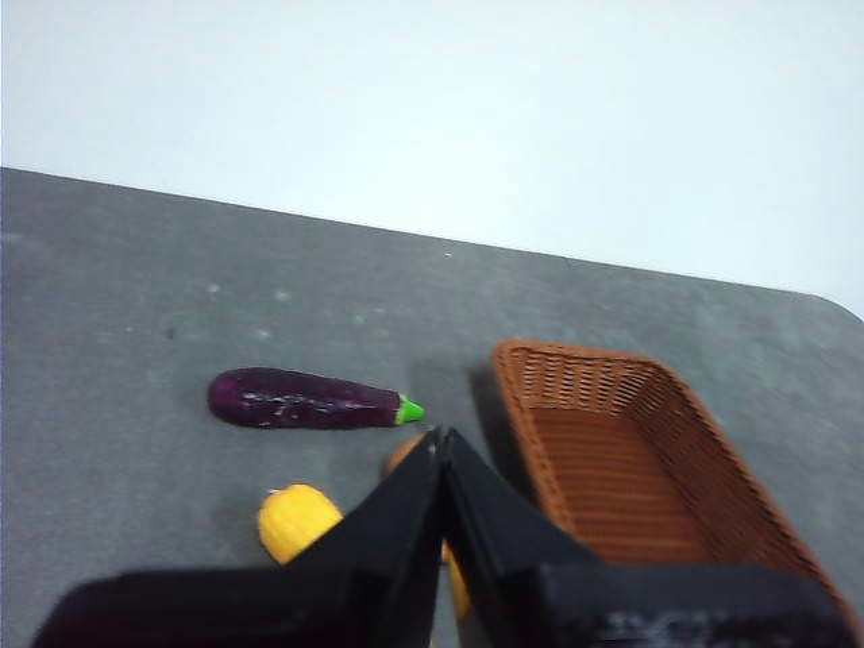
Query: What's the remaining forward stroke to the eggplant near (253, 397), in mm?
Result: 287mm
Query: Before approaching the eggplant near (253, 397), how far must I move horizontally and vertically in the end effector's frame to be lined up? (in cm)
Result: 13.8cm to the left / 13.5cm down
